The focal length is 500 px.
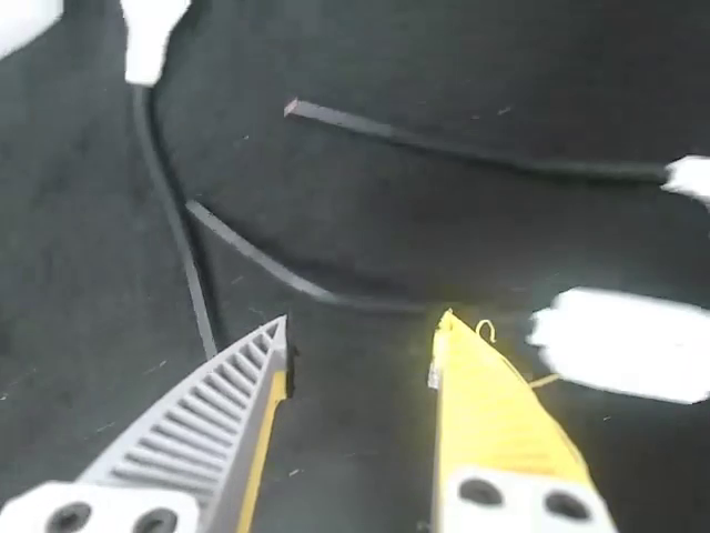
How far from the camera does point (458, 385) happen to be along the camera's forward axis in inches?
4.00

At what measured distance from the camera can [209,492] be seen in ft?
0.25

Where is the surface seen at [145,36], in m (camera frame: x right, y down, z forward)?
(-0.065, -0.073, 0.167)

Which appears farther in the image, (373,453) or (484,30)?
(373,453)

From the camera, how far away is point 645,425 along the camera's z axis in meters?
0.19

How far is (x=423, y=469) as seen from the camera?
19.3 cm

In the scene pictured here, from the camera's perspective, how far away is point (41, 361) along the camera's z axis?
0.625 ft

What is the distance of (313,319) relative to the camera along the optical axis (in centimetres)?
18.4

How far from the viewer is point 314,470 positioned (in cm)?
19.4

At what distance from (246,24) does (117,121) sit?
0.183 feet

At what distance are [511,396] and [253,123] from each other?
12.4 cm

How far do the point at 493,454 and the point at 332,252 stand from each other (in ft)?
0.35

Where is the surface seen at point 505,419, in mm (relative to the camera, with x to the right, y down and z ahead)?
(29, 29, 91)

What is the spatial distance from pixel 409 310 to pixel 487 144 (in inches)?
2.51

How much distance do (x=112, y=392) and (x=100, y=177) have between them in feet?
0.26

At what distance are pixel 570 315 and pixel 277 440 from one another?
0.12 metres

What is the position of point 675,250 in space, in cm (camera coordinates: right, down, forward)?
(11.6, -0.3, 17.7)

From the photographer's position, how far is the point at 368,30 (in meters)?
0.17

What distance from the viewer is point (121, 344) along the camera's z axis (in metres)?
0.19
